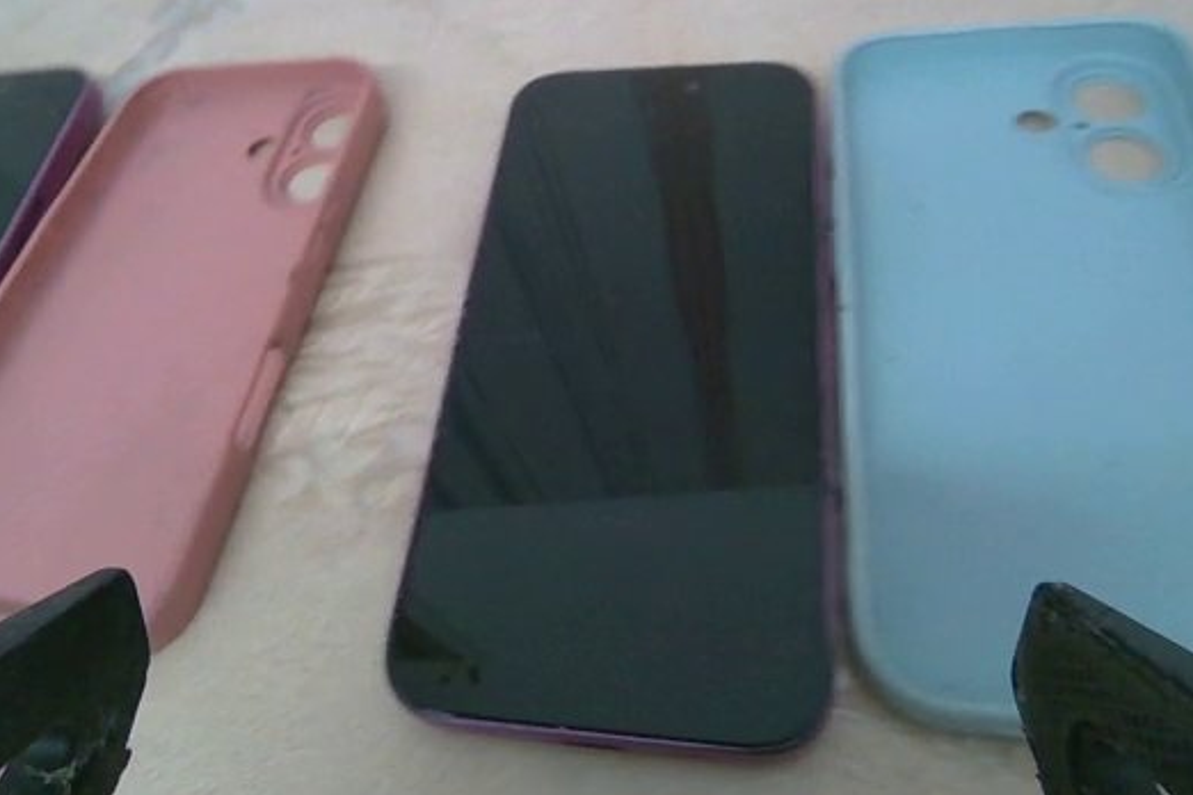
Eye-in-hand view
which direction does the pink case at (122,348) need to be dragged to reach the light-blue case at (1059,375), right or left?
right
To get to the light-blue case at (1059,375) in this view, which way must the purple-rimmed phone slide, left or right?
right
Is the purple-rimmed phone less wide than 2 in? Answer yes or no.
no
